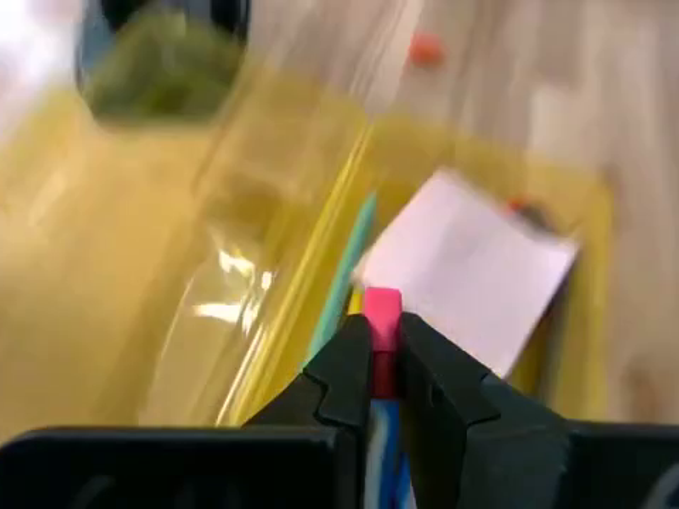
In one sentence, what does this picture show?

A black gripper is reaching into an open yellow container that holds a pale sheet or slab and several colourful items.

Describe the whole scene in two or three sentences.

A blurry view from just behind a black gripper shows a yellow container with two sections on a wood-grain surface. One section holds a pale, flat, squarish item and some thin colourful things, while the other looks mostly empty, with shiny clear plastic near the divider. A dark green object sits at the upper left, and a small orange-red object lies on the surface near the top.

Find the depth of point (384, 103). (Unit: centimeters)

29.3 cm

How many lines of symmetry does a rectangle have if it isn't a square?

A rectangle that isn't a square has two lines of symmetry.

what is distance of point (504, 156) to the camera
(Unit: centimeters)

28.0 cm

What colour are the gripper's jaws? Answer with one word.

Black

